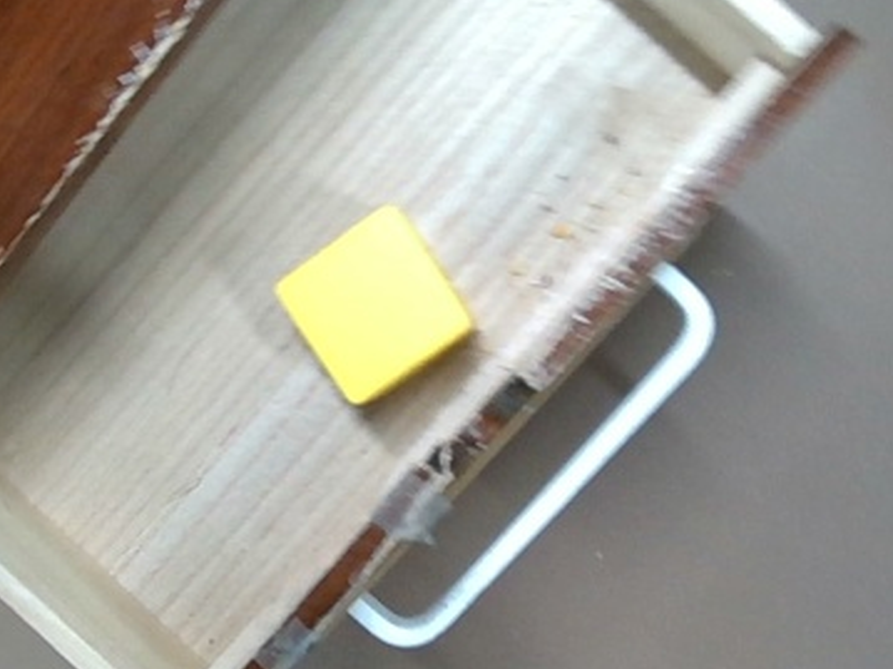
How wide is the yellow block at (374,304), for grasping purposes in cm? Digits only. 5.0
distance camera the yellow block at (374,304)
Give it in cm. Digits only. 31.8
